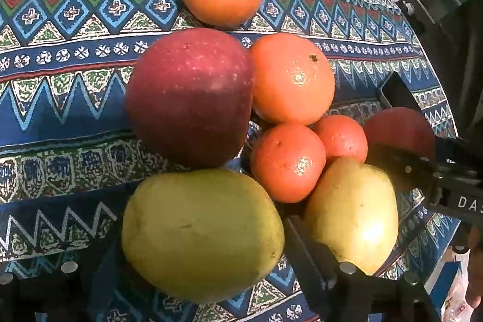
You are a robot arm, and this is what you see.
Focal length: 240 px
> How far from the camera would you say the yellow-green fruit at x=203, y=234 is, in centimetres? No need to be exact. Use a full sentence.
The z-distance from the camera to the yellow-green fruit at x=203, y=234 is 8 centimetres.
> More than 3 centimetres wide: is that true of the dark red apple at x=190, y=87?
yes
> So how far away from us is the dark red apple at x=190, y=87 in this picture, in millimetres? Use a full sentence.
The dark red apple at x=190, y=87 sits 91 millimetres from the camera.
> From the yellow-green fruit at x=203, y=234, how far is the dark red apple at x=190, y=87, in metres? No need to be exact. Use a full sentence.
Going straight from the yellow-green fruit at x=203, y=234 to the dark red apple at x=190, y=87 covers 0.05 metres.
